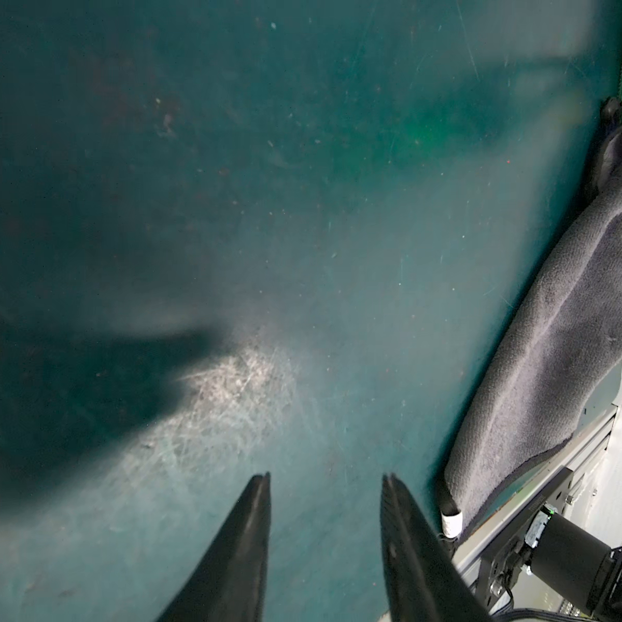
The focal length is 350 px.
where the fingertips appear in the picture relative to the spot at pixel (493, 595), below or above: above
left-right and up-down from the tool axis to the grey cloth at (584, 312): 197 millimeters to the right, 39 millimeters down
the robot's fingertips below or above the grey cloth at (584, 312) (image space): below
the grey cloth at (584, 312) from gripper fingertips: 268 millimeters
